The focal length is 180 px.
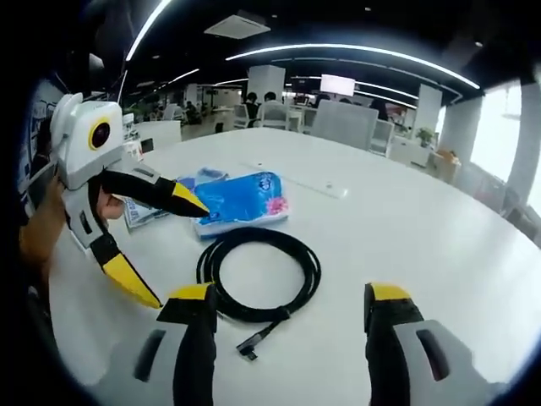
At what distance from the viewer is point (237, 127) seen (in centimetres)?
339.8

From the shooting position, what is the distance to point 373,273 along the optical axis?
201 mm

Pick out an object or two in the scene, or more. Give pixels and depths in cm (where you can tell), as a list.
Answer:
- coiled black cable (258,272)
- white desk (406,220): 31.3 cm

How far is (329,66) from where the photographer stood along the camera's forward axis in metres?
3.76

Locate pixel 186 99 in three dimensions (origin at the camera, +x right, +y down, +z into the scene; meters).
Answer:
(-2.992, -3.190, 3.996)

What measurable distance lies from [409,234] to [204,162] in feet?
1.74

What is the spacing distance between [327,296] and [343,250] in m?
0.08

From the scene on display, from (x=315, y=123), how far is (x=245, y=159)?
94.6 cm

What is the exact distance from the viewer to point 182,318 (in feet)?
0.20

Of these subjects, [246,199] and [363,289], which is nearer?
[363,289]

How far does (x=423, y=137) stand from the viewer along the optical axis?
2.50 m

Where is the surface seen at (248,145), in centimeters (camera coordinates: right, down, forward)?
(-14.6, -23.2, 64.4)

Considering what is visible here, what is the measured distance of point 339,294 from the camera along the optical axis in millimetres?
175

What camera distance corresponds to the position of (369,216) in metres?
0.31

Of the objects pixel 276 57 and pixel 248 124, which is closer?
pixel 248 124

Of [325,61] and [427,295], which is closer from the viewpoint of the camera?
[427,295]

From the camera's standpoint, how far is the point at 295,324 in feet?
0.47

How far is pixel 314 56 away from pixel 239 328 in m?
5.45
